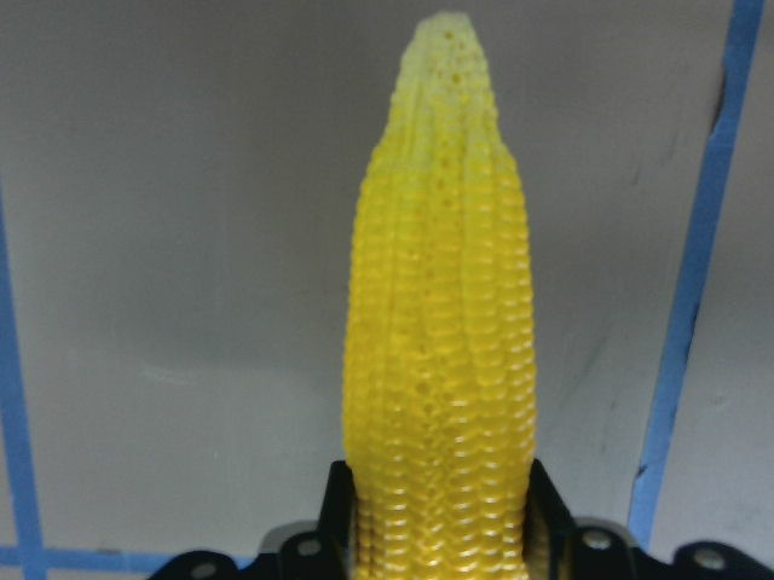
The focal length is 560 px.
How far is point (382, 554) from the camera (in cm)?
13.3
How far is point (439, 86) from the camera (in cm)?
12.8
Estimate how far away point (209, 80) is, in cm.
17.3
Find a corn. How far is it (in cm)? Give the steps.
Location: (439, 357)
Endpoints: (350, 296), (531, 296)
Apparent span = 531 - 350 = 181 px
True span ≈ 4.3 cm
Distance from the camera = focal length × true span / apparent span = 560 × 4.3 / 181 = 13.3 cm
